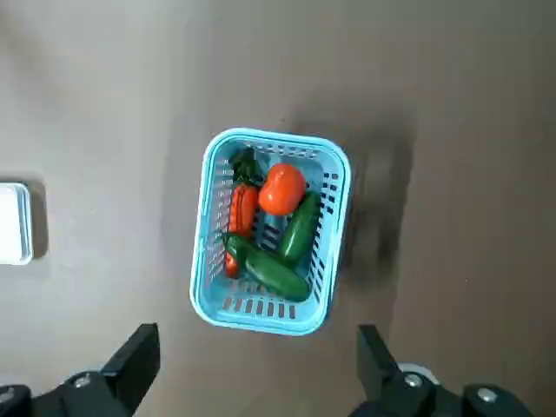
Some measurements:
Tell me how wide the tomato @ (283,189) is. I need it in inches.
Measured across, the tomato @ (283,189) comes to 2.6 inches.

What's the depth to the light-blue shopping basket @ (260,319), in inches?
From the lens, the light-blue shopping basket @ (260,319) is about 18.8 inches away.

depth of the tomato @ (283,189)
I need it in inches.
The depth of the tomato @ (283,189) is 20.7 inches.

